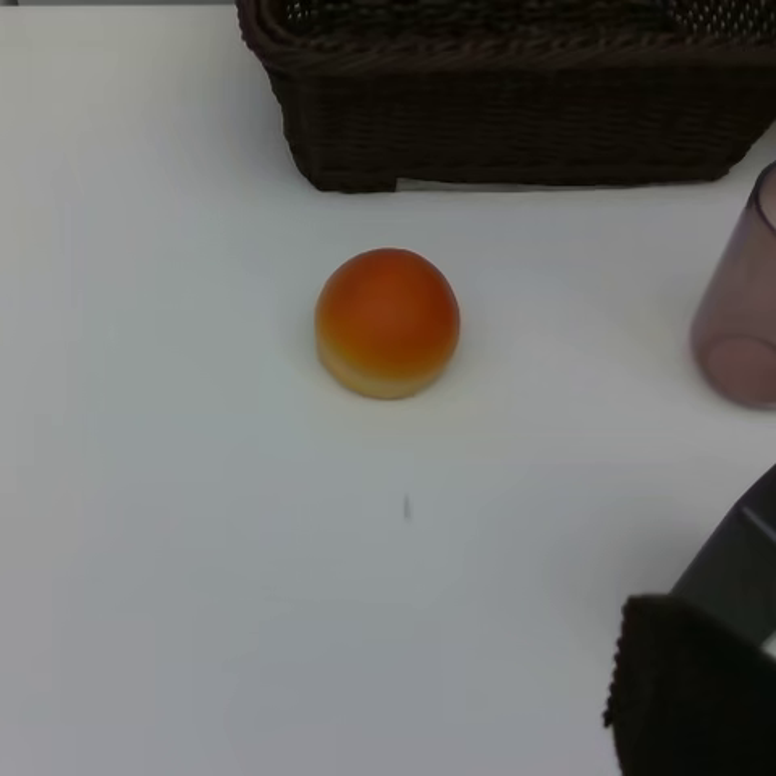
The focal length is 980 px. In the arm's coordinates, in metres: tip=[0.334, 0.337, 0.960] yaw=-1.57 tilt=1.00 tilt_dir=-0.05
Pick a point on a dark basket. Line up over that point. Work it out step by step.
Dark basket: pixel (518, 97)
Where the gripper would land: below the image
Gap right in the image ≈ 0.132 m
Gap up in the image ≈ 0.330 m
Image right, in the arm's axes = (cos(yaw), sin(yaw)) = (cos(-1.57), sin(-1.57)) = (0.001, -1.000)
Image up, in the arm's axes = (-sin(yaw), cos(yaw)) = (1.000, 0.001)
Move = gap right × image right + gap up × image up = 0.132 × (0.001, -1.000) + 0.330 × (1.000, 0.001) = (0.330, -0.132) m
Target = tip + move = (0.334, 0.337) + (0.330, -0.132) = (0.664, 0.205) m
Distance to move = √(0.330² + (-0.132)²) = 0.355 m
Lined up before moving (within 0.02 m)? 0.355 ≥ 0.02, so no
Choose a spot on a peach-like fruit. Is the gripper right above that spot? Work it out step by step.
Peach-like fruit: pixel (387, 320)
Where the gripper would land: below the image
Gap right in the image ≈ 0.067 m
Gap up in the image ≈ 0.220 m
Image right, in the arm's axes = (cos(yaw), sin(yaw)) = (cos(-1.57), sin(-1.57)) = (0.001, -1.000)
Image up, in the arm's axes = (-sin(yaw), cos(yaw)) = (1.000, 0.001)
Move = gap right × image right + gap up × image up = 0.067 × (0.001, -1.000) + 0.220 × (1.000, 0.001) = (0.220, -0.067) m
Target = tip + move = (0.334, 0.337) + (0.220, -0.067) = (0.554, 0.270) m
Distance to move = √(0.220² + (-0.067)²) = 0.230 m
Lined up (within 0.02 m)? 0.230 ≥ 0.02, so no
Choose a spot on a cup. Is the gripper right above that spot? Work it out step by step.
Cup: pixel (739, 307)
Where the gripper would land: below the image
Gap right in the image ≈ 0.210 m
Gap up in the image ≈ 0.214 m
Image right, in the arm's axes = (cos(yaw), sin(yaw)) = (cos(-1.57), sin(-1.57)) = (0.001, -1.000)
Image up, in the arm's axes = (-sin(yaw), cos(yaw)) = (1.000, 0.001)
Move = gap right × image right + gap up × image up = 0.210 × (0.001, -1.000) + 0.214 × (1.000, 0.001) = (0.214, -0.210) m
Target = tip + move = (0.334, 0.337) + (0.214, -0.210) = (0.548, 0.127) m
Distance to move = √(0.214² + (-0.210)²) = 0.300 m
Lined up (within 0.02 m)? 0.300 ≥ 0.02, so no
